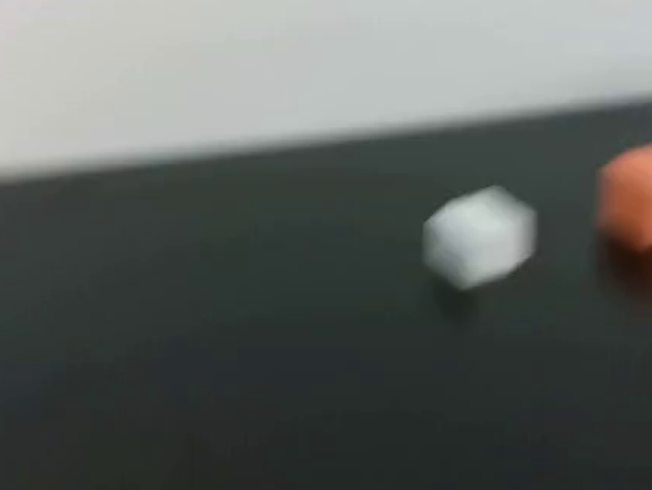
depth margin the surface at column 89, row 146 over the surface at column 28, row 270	4.5 in
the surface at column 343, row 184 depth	22.7 in
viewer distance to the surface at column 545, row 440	14.2 in
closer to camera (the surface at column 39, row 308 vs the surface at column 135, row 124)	The surface at column 39, row 308
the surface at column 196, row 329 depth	17.3 in
